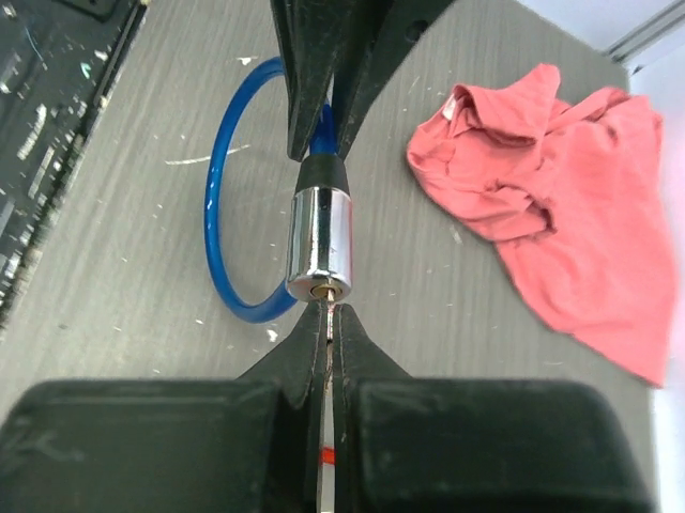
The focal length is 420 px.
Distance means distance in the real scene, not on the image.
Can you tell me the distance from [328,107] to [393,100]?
1.083 feet

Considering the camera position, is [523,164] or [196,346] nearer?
[196,346]

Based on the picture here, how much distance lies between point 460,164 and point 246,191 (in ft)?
0.845

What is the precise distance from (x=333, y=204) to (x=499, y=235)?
0.365 meters

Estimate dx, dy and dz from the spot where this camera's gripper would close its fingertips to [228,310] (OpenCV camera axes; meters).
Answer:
(-0.091, 0.024, 0.211)

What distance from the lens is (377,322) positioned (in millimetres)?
414

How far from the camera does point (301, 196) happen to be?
16.3cm

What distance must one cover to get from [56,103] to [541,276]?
20.50 inches

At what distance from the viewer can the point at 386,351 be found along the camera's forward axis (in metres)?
0.410

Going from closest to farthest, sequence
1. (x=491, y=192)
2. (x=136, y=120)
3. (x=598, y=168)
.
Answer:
(x=136, y=120), (x=491, y=192), (x=598, y=168)

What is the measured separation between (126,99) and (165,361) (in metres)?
0.232

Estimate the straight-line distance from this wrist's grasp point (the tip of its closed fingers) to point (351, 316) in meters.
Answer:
0.024

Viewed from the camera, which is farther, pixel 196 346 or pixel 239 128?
pixel 239 128

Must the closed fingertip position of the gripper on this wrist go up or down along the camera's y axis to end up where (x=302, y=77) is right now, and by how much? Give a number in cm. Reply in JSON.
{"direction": "up", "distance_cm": 8.8}

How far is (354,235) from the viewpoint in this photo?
42.8cm

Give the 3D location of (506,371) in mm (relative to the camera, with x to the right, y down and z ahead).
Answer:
(187, 122, 461)

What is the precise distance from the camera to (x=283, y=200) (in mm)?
406

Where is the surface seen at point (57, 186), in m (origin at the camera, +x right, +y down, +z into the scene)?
(-0.223, -0.060, 0.333)

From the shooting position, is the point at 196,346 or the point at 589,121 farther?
the point at 589,121

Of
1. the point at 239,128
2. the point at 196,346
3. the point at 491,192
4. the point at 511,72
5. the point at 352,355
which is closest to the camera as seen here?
the point at 352,355

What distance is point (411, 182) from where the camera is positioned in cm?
47.3

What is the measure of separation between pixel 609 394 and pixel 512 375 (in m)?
0.158

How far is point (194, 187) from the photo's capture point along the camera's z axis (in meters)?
0.375

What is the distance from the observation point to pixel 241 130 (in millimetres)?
407

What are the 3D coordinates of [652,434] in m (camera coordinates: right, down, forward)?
(0.400, 0.220, 0.527)

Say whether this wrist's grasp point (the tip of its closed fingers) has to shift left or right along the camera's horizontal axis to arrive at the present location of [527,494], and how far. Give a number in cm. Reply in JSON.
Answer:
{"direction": "right", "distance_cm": 1.6}

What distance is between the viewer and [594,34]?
28.83 inches
